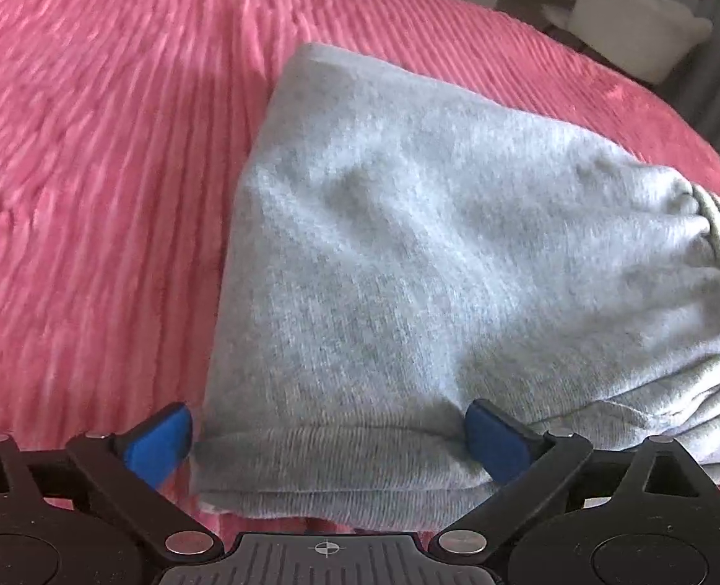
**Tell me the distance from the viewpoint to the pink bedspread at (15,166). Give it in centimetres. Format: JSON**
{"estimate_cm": 20.9}

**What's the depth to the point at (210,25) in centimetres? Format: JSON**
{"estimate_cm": 35.1}

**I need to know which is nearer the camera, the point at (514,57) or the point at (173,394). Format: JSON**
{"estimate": "point at (173,394)"}

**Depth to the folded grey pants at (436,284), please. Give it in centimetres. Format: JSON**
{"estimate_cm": 17.9}

